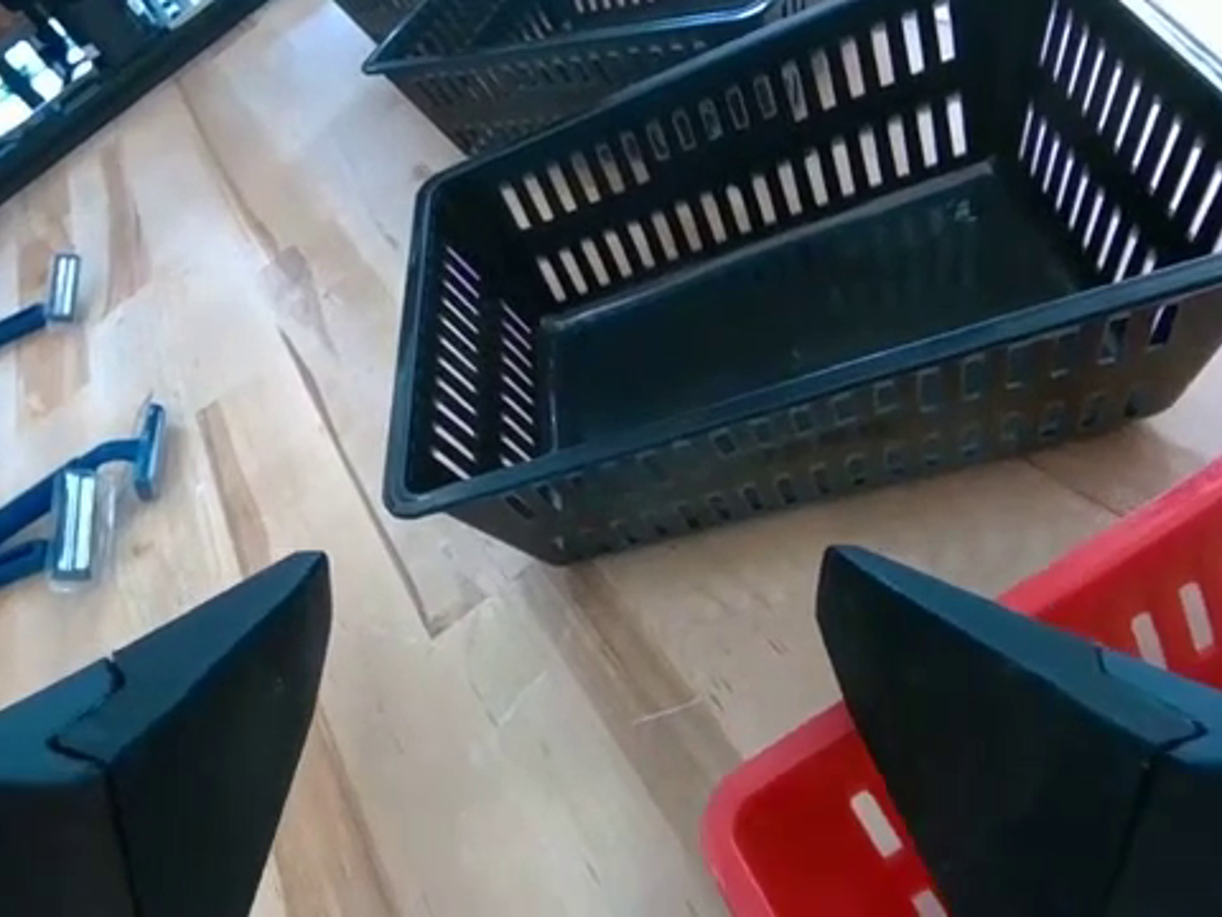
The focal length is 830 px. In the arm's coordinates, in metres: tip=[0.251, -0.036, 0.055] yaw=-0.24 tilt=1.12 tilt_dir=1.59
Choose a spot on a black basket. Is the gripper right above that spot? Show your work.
Black basket: pixel (856, 268)
Spot straight below the gripper: (746, 764)
Gap right in the picture ≈ 0.051 m
Gap up in the picture ≈ 0.116 m
Picture right, in the arm's axes = (cos(yaw), sin(yaw)) = (cos(-0.24), sin(-0.24)) = (0.971, -0.238)
Picture up, in the arm's axes = (-sin(yaw), cos(yaw)) = (0.238, 0.971)
Move = gap right * picture right + gap up * picture up = 0.051 * (0.971, -0.238) + 0.116 * (0.238, 0.971) = (0.077, 0.100) m
New position = tip + move = (0.251, -0.036) + (0.077, 0.100) = (0.328, 0.064) m
Length of the move = sqrt(0.077^2 + 0.100^2) = 0.126 m
Lined up (within 0.02 m)? 0.126 >= 0.02, so no
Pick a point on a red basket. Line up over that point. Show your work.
Red basket: pixel (1172, 582)
Spot straight below the gripper: (746, 764)
Gap right in the picture ≈ 0.065 m
Gap up in the picture ≈ -0.006 m, after correcting for the viewing angle (in raw pixels, the point is above the landing spot)
Picture right, in the arm's axes = (cos(yaw), sin(yaw)) = (cos(-0.24), sin(-0.24)) = (0.971, -0.238)
Picture up, in the arm's axes = (-sin(yaw), cos(yaw)) = (0.238, 0.971)
Move = gap right * picture right + gap up * picture up = 0.065 * (0.971, -0.238) + (-0.006) * (0.238, 0.971) = (0.062, -0.021) m
New position = tip + move = (0.251, -0.036) + (0.062, -0.021) = (0.313, -0.057) m
Length of the move = sqrt(0.062^2 + (-0.021)^2) = 0.065 m
Lined up before the move (within 0.02 m)? 0.065 >= 0.02, so no
